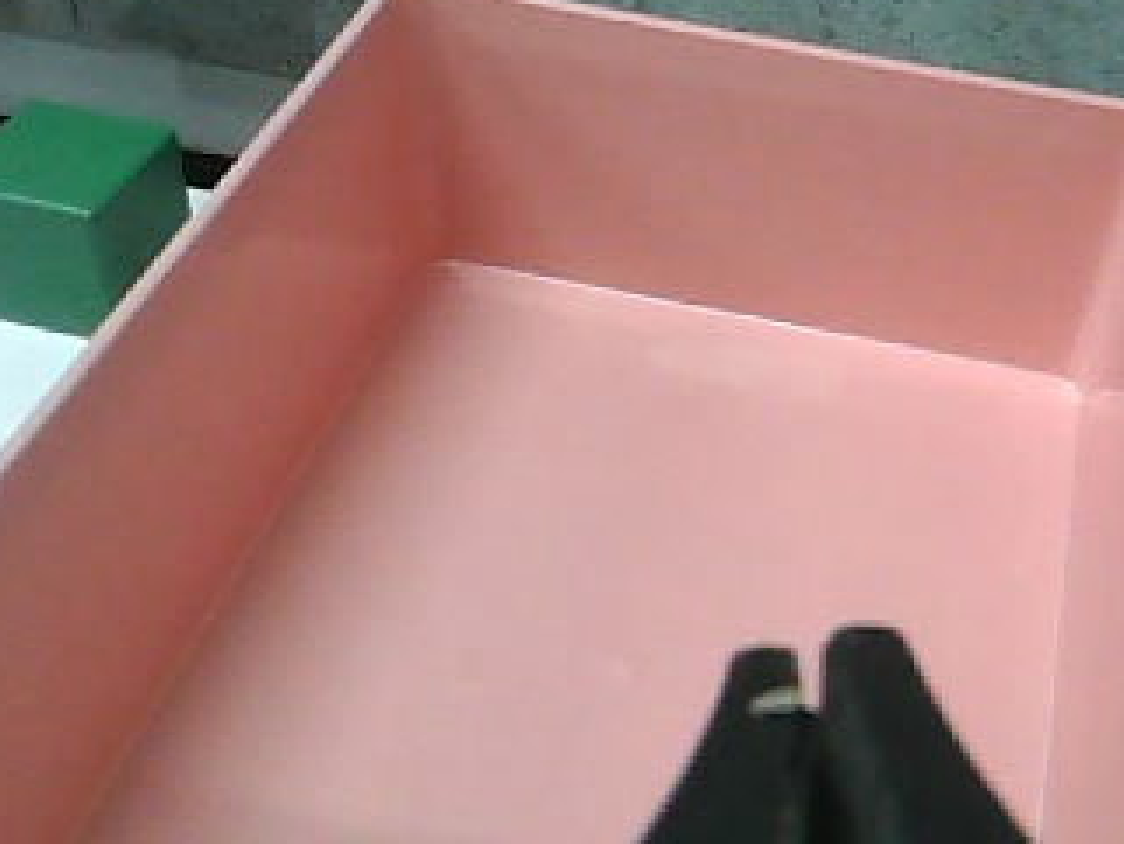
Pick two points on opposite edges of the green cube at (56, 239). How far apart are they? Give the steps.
Real size ≈ 6.6 cm
Endpoints: (40, 324), (81, 110)
Size in the image = √((81 − 40)² + (324 − 110)²) = 218 px
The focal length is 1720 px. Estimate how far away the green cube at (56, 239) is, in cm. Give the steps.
Depth = focal length × real size ÷ size in the image = 1720 × 6.6 ÷ 218 = 52.1 cm
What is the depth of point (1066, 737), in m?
0.422
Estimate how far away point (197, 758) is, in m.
0.409
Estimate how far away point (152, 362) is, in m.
0.395
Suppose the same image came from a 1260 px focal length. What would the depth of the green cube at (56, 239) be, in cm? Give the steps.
Depth = focal length × real size ÷ size in the image = 1260 × 6.6 ÷ 218 = 38.1 cm
